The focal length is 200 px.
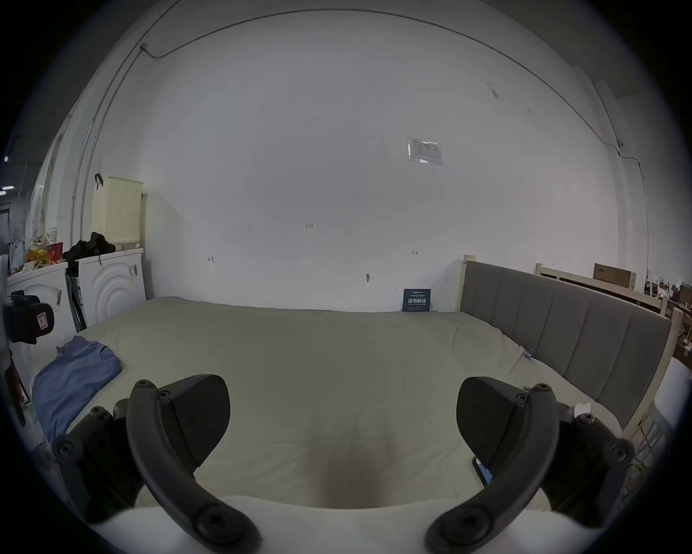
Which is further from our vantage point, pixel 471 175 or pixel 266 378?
pixel 471 175

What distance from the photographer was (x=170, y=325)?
0.69m

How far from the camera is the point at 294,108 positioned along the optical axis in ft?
3.12

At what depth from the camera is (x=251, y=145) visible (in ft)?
3.24

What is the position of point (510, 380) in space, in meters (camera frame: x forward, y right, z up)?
(0.424, 0.486, -0.304)

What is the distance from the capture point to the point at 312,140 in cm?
100.1

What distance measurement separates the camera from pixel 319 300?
116.5 cm

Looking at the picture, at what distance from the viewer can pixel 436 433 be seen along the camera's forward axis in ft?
1.07

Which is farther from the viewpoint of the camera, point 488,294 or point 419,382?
point 488,294

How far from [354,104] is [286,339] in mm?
1340

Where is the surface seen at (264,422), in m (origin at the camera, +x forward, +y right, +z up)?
(0.346, -0.175, -0.310)

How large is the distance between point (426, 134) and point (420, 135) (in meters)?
0.05

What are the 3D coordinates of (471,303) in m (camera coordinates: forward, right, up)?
(0.974, 0.684, -0.141)

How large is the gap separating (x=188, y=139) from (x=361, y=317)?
1675mm

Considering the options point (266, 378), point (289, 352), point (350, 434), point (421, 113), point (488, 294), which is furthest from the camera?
point (421, 113)

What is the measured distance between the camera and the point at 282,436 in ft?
1.04

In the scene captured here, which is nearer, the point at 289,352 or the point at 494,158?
the point at 289,352

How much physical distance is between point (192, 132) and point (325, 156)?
3.413 ft

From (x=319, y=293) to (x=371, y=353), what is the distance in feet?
1.87

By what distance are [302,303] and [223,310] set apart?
0.46 metres

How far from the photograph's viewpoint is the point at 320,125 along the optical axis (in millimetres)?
983

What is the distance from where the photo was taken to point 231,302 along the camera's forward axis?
45.41 inches

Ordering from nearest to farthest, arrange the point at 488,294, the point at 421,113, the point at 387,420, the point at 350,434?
the point at 350,434, the point at 387,420, the point at 488,294, the point at 421,113
